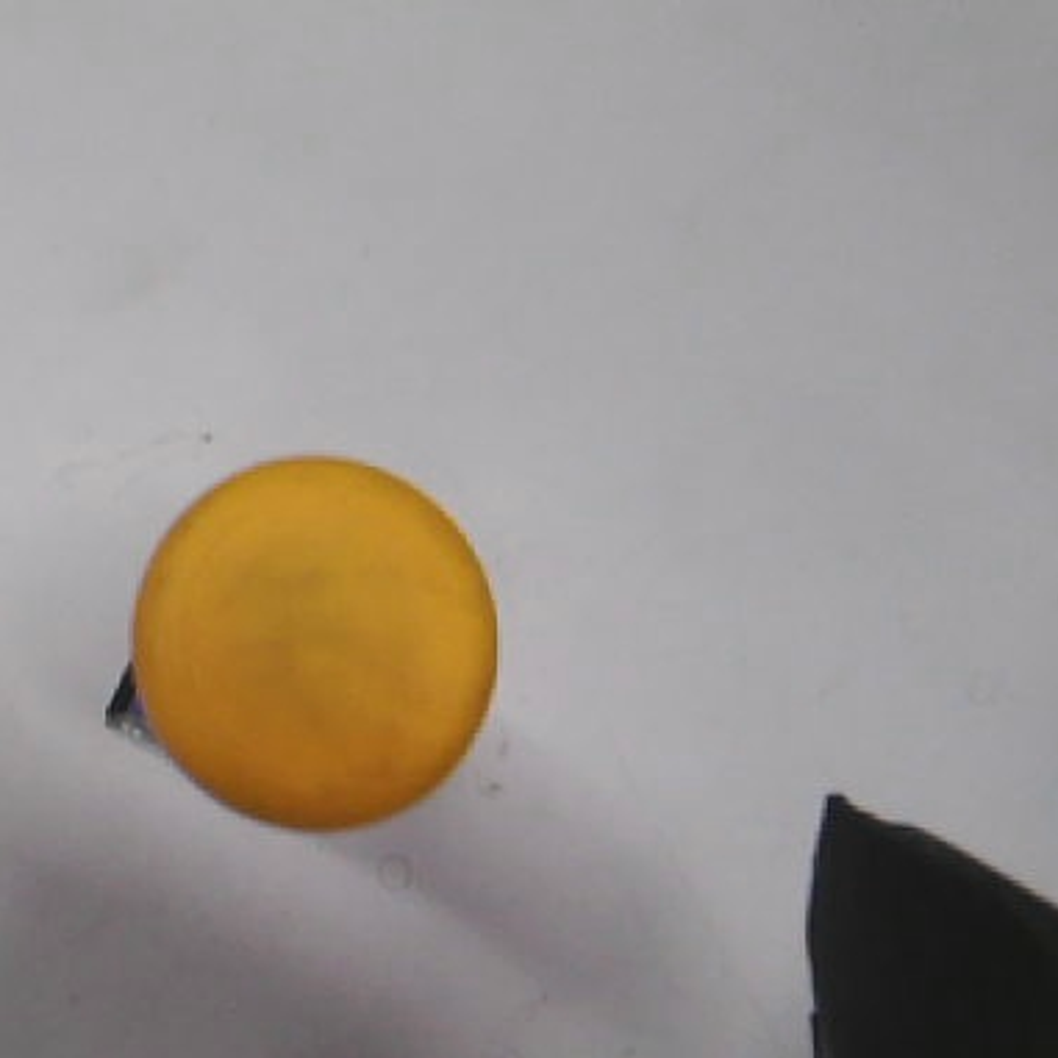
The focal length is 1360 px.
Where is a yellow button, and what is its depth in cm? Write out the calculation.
Location: (312, 637)
Edges: (315, 459), (315, 828)
Size in the image = 828 − 459 = 369 px
True size ≈ 3.8 cm
Depth = focal length × true size / size in the image = 1360 × 3.8 / 369 = 14.0 cm
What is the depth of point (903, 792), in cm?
22.4
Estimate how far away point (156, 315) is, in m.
0.22
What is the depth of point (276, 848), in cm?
20.8
